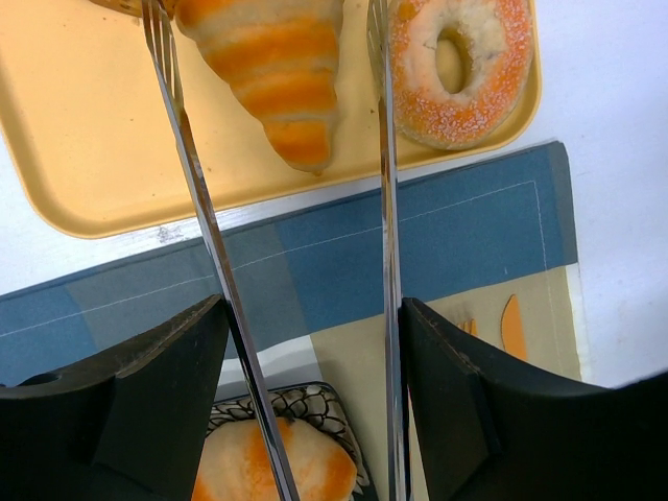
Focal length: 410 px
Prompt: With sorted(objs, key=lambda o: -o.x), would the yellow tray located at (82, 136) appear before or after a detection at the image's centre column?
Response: After.

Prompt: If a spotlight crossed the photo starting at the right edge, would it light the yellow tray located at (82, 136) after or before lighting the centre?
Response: After.

